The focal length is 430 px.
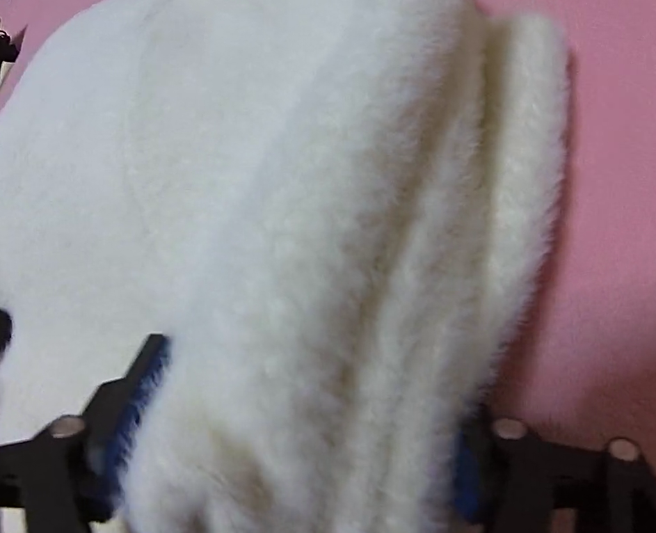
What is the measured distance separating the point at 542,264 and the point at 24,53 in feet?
1.986

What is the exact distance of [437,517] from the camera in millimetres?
77

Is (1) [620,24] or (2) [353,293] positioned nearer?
(2) [353,293]

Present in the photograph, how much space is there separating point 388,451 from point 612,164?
0.351 feet

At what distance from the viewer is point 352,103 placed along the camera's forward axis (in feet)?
0.286

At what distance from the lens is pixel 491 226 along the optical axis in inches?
3.96

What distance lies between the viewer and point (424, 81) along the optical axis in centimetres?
8.9

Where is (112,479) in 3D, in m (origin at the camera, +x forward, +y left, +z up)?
(0.067, 0.040, -0.042)

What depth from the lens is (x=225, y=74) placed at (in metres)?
0.125

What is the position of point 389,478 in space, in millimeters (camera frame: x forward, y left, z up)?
(77, -13, -42)

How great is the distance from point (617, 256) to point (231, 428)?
0.362 ft

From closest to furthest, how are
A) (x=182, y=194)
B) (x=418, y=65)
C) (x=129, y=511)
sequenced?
1. (x=129, y=511)
2. (x=418, y=65)
3. (x=182, y=194)

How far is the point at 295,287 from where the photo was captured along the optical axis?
79mm

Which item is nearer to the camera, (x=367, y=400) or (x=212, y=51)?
(x=367, y=400)

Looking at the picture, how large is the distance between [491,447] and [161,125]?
132 mm

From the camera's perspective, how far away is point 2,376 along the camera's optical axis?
0.124 metres

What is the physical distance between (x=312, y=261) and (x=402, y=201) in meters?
0.023

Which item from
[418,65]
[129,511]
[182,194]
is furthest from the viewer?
[182,194]

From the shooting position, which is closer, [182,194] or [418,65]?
[418,65]

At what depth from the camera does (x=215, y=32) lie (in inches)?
5.26

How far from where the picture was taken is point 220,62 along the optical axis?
0.128 m

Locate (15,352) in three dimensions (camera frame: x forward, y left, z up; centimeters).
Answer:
(12.6, 11.5, -3.6)
